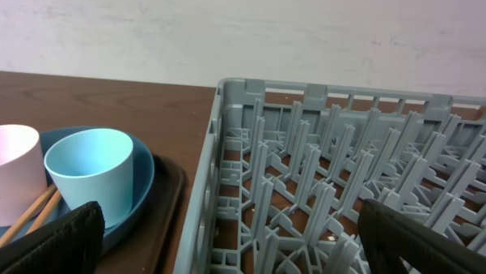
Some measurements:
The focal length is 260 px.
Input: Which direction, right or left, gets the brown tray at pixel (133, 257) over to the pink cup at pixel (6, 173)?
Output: left
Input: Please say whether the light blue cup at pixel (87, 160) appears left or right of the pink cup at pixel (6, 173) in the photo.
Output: right
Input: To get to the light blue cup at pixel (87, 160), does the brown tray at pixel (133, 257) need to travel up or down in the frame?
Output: up
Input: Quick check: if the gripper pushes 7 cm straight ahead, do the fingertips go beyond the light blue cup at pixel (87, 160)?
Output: no
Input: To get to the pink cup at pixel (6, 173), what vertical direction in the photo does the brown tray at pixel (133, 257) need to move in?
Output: up
